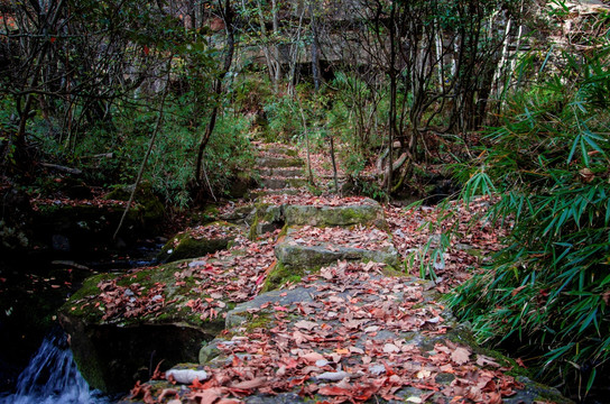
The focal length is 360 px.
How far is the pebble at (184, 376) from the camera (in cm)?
170.7
